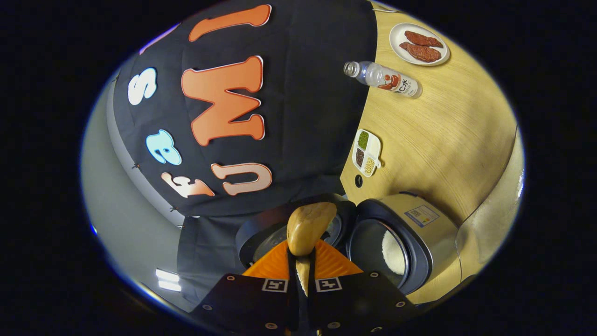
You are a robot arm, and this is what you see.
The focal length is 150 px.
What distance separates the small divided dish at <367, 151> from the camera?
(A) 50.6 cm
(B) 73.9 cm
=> (A) 50.6 cm
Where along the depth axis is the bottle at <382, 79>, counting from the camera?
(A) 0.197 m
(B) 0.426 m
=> (A) 0.197 m
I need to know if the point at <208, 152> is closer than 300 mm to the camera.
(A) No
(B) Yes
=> (A) No
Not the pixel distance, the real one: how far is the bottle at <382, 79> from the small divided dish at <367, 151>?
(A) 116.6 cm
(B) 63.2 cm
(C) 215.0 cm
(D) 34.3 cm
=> (D) 34.3 cm
